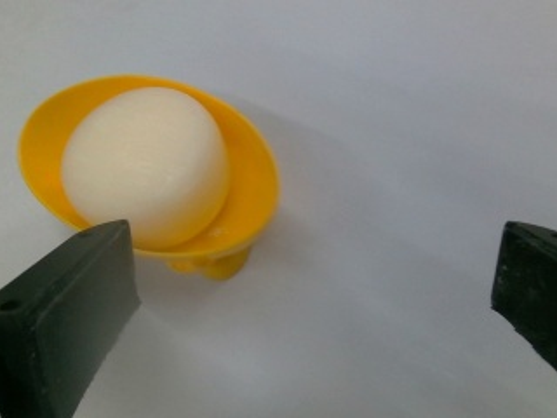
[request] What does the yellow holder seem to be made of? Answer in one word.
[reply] Plastic
[request] Please identify which of the white ball at (145, 162) and the surface at (209, 30) is nearest the camera.
[reply] Comparing how far the white ball at (145, 162) and the surface at (209, 30) are from the camera, the nearer is the white ball at (145, 162).
[request] Less than 40 cm between the lens and the surface at (543, 157)? True or false?
[reply] true
[request] The surface at (263, 256): less than 10 cm from camera? True or false?
[reply] false
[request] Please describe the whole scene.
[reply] A smooth white rounded object, like a ball or an egg, sits in a yellow cup-like holder on a plain pale surface. The dark jaws of a gripper reach in from the left and right edges, spread wide apart. Nothing else is on the surface in view.
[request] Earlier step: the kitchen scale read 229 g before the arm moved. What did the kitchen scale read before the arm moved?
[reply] The kitchen scale read 229 g.
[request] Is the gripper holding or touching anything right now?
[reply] Nothing held between the jaws
